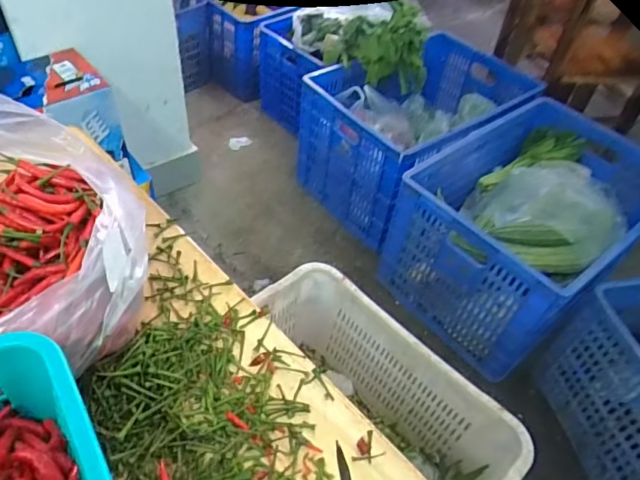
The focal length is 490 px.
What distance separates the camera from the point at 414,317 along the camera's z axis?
153.5 centimetres

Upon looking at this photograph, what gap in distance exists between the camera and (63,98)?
1053mm

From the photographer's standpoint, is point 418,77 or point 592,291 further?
point 418,77

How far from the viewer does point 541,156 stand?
159.8cm

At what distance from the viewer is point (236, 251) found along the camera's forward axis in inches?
62.42

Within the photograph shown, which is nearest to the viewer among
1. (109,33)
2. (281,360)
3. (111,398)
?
(111,398)

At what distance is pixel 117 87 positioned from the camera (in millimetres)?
1344

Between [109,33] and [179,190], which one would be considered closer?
[109,33]

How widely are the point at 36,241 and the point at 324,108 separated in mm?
1184

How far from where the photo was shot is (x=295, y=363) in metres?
0.49

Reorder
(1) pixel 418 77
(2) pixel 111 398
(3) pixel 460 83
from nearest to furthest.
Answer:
(2) pixel 111 398 → (1) pixel 418 77 → (3) pixel 460 83

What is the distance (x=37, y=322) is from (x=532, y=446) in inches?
34.91

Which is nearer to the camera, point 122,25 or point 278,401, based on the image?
point 278,401

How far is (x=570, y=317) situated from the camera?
1.25 m

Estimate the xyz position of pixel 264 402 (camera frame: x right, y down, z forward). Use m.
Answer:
(-0.053, 0.152, 0.460)

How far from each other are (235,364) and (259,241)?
1161 mm

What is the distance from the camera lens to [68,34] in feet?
3.89

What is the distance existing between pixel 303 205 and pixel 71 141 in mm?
1262

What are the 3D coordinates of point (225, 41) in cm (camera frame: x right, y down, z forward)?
(-39.4, -83.0, 203.5)

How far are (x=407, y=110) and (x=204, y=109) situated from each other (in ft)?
2.89

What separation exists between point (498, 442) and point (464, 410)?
86 millimetres

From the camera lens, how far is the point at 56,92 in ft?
3.48

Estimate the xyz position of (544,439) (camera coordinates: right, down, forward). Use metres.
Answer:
(0.585, 0.522, 1.332)
